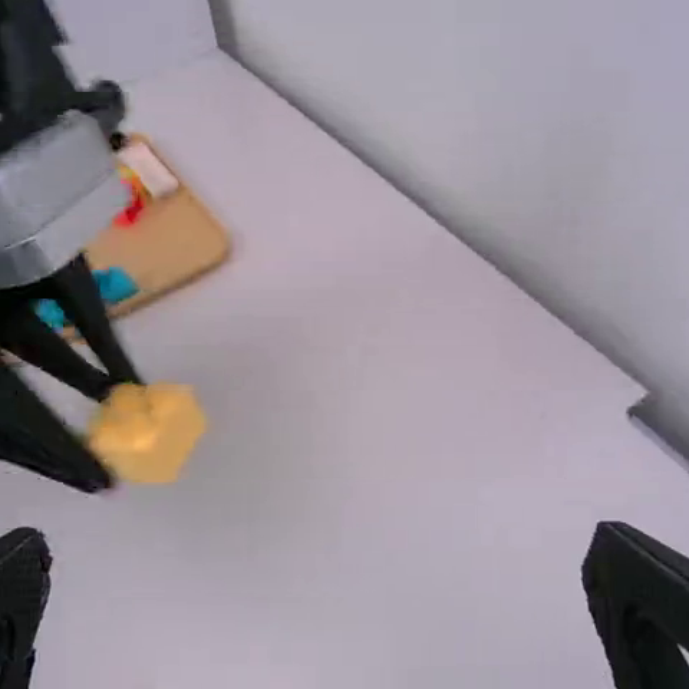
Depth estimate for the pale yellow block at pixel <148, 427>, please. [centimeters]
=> 19.7
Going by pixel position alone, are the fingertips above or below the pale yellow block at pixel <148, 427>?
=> below
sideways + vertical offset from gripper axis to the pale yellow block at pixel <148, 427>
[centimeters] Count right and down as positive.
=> (-6.0, 3.7)
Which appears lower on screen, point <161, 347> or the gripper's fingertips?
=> the gripper's fingertips
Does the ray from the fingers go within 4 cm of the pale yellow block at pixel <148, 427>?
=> no
